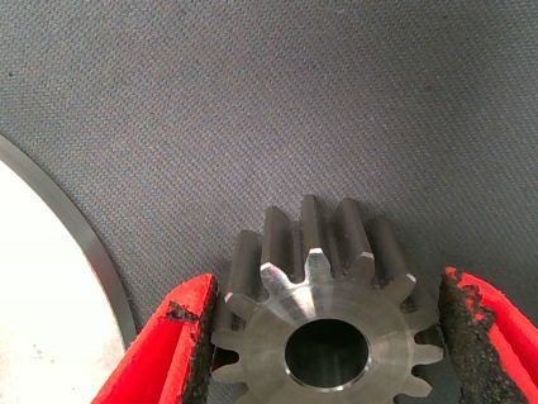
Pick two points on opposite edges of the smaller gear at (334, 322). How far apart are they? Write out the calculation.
True span ≈ 3.9 cm
Endpoints: (224, 290), (442, 354)
Span in the image = √((442 - 224)² + (354 - 290)²) = 227 px
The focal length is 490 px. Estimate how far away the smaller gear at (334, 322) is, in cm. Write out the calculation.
Depth = focal length · true span / span in the image = 490 · 3.9 / 227 = 8.4 cm
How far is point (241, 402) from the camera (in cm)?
8.6
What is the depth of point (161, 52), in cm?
9.5
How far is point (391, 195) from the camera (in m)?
0.104
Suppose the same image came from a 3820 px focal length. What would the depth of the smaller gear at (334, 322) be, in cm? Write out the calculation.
Depth = focal length · true span / span in the image = 3820 · 3.9 / 227 = 65.6 cm
